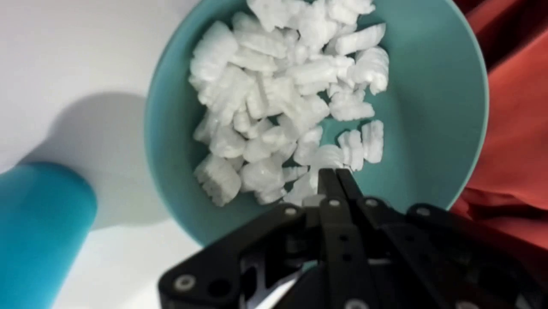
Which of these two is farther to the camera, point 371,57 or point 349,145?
point 349,145

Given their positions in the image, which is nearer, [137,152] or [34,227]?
[34,227]

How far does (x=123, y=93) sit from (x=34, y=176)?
0.07 metres

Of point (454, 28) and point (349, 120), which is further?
point (349, 120)

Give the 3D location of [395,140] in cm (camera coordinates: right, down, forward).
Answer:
(8.1, -1.1, 21.6)

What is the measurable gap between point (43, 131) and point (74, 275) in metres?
0.12

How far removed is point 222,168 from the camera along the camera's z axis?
186 mm

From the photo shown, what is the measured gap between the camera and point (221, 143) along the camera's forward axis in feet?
0.58

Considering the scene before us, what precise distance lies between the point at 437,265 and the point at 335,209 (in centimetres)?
4.4

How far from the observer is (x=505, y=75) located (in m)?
0.16

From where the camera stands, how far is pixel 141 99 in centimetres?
19.7

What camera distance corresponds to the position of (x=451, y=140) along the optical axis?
18.4 centimetres

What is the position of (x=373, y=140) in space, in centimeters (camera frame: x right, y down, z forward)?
(6.5, -1.0, 21.1)

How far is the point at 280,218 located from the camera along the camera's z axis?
11.4 cm

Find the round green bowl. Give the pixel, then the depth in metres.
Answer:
(436,98), 0.183 metres

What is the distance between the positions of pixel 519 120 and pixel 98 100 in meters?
0.24

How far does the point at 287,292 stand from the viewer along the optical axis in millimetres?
85

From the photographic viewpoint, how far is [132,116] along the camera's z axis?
0.659 ft
